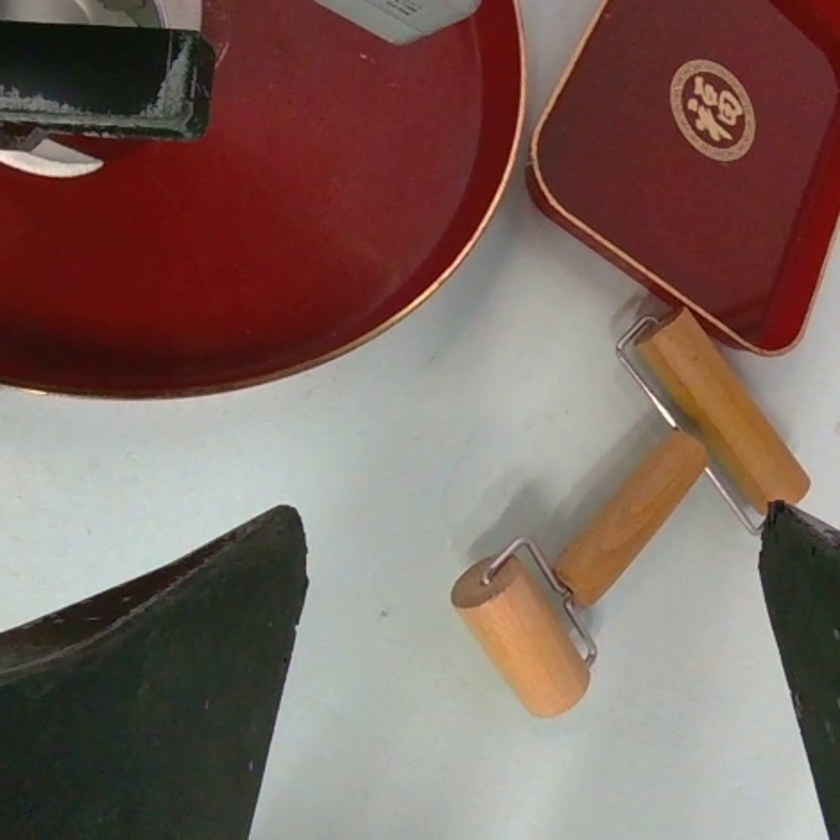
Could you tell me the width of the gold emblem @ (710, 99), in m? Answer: About 0.06 meters.
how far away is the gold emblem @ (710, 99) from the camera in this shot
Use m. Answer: It's about 0.40 meters away.
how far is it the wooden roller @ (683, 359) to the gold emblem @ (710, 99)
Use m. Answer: Roughly 0.15 meters in a straight line.
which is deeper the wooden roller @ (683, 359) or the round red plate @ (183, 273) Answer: The wooden roller, I'd say.
